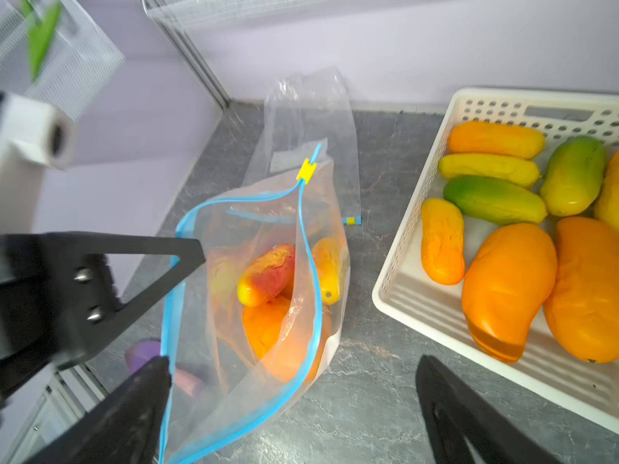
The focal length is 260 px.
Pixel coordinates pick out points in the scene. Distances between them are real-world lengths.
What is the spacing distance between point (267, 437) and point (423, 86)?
605 mm

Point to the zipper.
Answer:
(305, 170)

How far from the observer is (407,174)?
475 mm

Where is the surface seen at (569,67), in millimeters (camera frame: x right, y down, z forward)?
(358, -214, 386)

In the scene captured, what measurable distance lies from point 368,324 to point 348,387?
0.09 m

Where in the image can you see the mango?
(266,275)

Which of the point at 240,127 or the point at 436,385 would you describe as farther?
the point at 240,127

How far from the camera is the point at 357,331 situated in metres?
0.40

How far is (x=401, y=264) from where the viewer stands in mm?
413

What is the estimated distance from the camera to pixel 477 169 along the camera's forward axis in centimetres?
39.7

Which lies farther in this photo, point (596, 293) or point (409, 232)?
point (409, 232)

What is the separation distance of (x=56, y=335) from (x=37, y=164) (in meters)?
0.09

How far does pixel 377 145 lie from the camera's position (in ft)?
1.70

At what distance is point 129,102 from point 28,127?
553 millimetres

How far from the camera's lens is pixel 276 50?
1.784 ft

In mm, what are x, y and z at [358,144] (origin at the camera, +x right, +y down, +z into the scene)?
(97, -167, 533)

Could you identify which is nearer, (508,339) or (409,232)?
(508,339)

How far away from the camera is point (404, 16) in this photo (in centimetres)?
40.5

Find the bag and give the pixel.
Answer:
(259,217)

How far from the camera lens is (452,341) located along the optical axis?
0.961 ft
